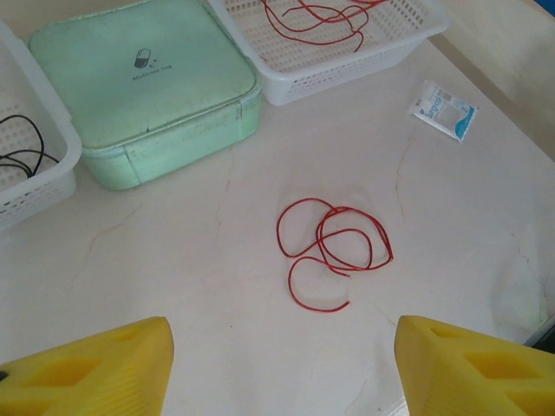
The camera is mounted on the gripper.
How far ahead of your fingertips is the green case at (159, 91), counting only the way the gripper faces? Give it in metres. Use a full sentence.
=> Ignoring sideways offset, the green case at (159, 91) is ahead of the fingertips along the tool axis by 0.375 metres.
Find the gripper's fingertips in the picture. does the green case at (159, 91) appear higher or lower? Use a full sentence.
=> In the picture, the green case at (159, 91) appears higher than the gripper's fingertips.
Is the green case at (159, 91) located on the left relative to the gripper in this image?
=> Yep
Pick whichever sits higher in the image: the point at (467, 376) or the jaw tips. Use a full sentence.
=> In the image, the jaw tips appear higher than the point at (467, 376).
